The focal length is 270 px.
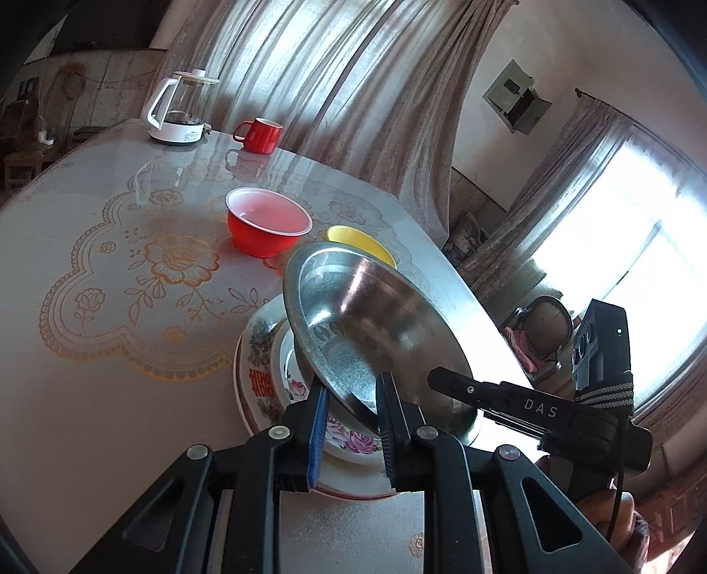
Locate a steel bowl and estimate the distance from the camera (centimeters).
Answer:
[375,327], 20.6 centimeters

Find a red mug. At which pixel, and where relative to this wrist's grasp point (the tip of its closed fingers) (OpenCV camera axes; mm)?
(260, 135), offset (-223, -460, 409)

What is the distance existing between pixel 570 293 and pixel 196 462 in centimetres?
261.2

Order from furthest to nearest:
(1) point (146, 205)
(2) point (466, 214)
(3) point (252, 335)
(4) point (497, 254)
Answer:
(2) point (466, 214) > (4) point (497, 254) > (1) point (146, 205) > (3) point (252, 335)

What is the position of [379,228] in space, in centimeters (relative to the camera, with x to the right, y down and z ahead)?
(6.3, -18.5, 60.2)

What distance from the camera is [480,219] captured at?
8.577ft

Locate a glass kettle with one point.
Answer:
(178, 111)

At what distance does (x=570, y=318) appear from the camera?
1635mm

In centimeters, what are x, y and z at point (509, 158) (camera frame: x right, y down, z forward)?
(162.5, -155.2, 213.5)

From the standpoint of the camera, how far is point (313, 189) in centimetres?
57.0

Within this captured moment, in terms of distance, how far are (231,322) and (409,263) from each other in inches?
15.95

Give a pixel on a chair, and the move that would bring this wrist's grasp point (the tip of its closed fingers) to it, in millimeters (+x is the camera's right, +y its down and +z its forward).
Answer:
[545,331], offset (1561, 151, 1640)

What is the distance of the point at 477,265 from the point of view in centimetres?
237.5

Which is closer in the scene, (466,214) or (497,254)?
(497,254)

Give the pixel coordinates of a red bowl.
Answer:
(267, 225)

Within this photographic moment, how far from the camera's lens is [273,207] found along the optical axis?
333 millimetres

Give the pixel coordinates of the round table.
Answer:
(88,398)

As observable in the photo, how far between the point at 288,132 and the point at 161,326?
69.96 inches

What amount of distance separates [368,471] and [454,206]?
284.3 cm

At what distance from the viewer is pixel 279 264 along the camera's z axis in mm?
322

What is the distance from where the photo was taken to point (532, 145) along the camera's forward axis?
1.900 metres

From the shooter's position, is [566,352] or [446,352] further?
[566,352]

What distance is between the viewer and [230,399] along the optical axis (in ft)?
0.586
